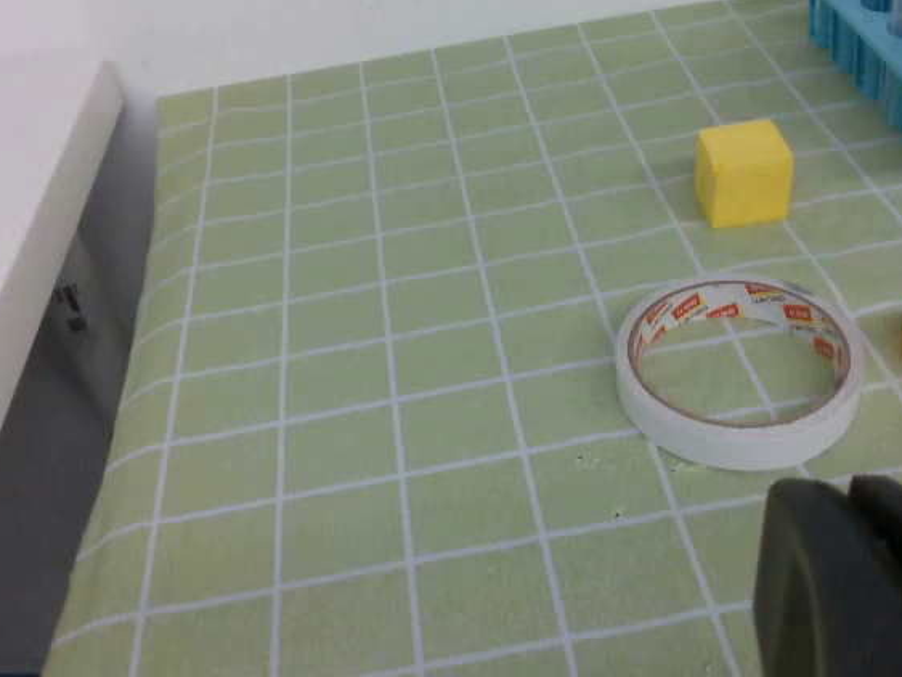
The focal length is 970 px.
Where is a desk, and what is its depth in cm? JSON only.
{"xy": [400, 389], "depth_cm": 43.8}
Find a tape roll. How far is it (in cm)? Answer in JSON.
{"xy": [735, 427], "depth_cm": 37.1}
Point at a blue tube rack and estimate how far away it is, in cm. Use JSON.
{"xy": [865, 50], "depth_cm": 56.0}
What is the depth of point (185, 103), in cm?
68.6
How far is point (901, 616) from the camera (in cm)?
8.1
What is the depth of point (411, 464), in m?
0.403
